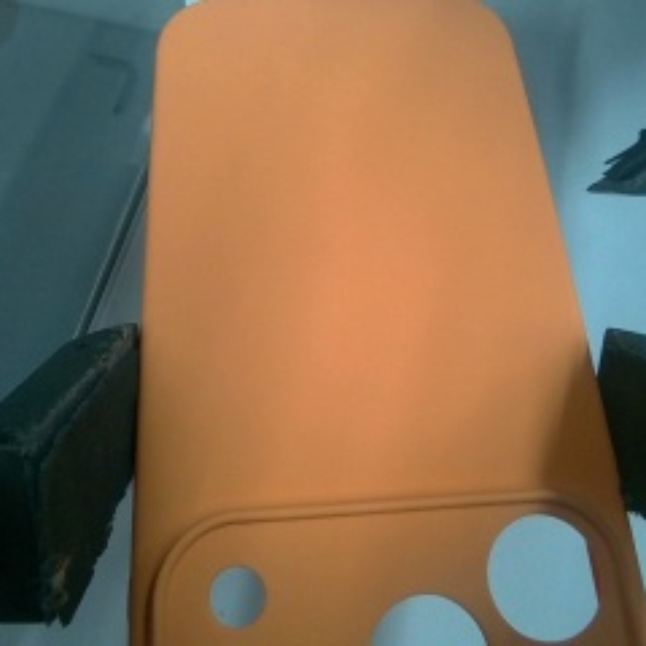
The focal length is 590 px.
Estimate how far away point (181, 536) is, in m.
0.076
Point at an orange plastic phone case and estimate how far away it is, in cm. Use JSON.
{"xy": [370, 413], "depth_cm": 8.3}
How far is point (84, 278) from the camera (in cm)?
17.8
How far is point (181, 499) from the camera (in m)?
0.078
